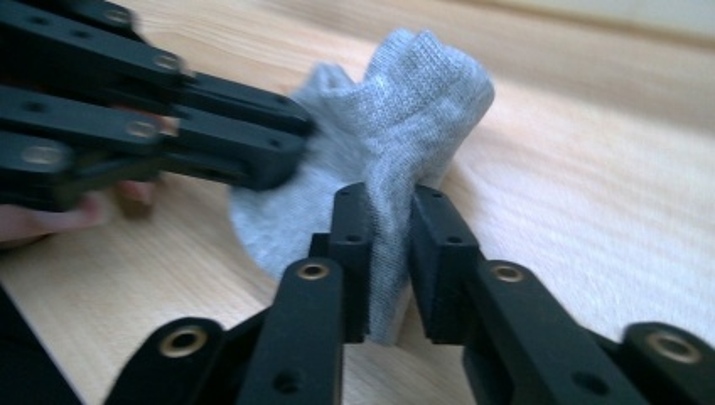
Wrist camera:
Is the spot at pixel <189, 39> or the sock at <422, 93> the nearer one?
The sock at <422, 93> sits closer.
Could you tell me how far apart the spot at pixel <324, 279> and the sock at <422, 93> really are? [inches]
Around 1.9 inches.
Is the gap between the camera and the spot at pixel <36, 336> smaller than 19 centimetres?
Yep
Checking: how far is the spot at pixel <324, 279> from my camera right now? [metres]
Approximately 0.063 metres.
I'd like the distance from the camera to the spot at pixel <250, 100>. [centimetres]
I'd say 11.5 centimetres.
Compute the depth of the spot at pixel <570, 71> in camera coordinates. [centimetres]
Maybe 14.3 centimetres.
